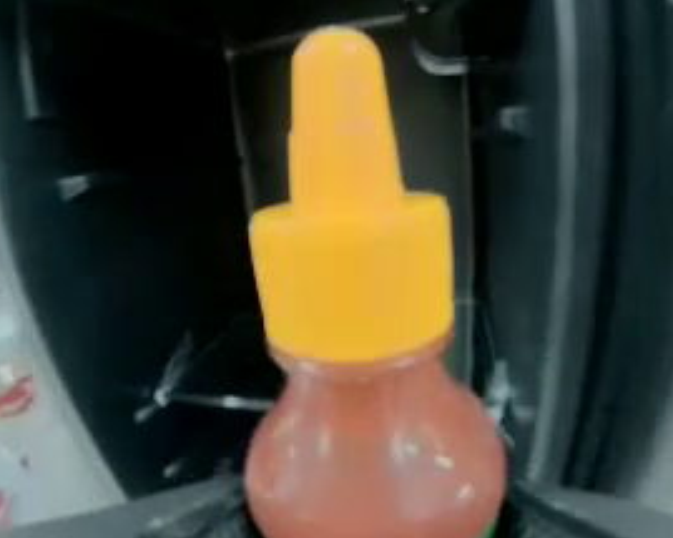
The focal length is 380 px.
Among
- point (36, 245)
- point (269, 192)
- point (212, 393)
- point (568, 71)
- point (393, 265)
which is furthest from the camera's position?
point (269, 192)

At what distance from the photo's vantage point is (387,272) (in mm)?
67

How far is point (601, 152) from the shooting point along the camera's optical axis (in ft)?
0.35

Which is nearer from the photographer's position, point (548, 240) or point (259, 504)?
point (259, 504)

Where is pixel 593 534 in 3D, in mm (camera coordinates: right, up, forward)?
(52, -54, 55)

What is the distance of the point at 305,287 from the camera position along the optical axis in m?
0.07

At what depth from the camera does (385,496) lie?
7.2 cm

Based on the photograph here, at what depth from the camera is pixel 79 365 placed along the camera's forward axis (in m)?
0.26

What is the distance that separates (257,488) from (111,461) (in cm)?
26.7

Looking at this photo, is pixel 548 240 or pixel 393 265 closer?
pixel 393 265

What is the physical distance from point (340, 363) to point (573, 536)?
0.07m

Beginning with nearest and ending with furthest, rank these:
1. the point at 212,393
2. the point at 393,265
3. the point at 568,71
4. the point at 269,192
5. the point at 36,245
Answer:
the point at 393,265
the point at 568,71
the point at 36,245
the point at 212,393
the point at 269,192

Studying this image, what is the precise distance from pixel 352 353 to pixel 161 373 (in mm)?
321

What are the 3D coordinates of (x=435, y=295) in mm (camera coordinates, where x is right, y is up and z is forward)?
(19, -5, 72)

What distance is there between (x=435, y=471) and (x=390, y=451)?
11mm

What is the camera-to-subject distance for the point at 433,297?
7.1 cm

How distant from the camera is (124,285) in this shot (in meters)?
0.30

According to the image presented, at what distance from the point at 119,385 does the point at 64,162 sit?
0.18 meters

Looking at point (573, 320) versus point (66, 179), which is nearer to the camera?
point (573, 320)

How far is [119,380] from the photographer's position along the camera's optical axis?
28.9cm

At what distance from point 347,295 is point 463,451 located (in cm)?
4.5

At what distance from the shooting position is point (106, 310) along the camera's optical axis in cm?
28.3

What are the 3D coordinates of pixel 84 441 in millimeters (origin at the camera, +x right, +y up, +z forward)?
(-204, -131, 258)
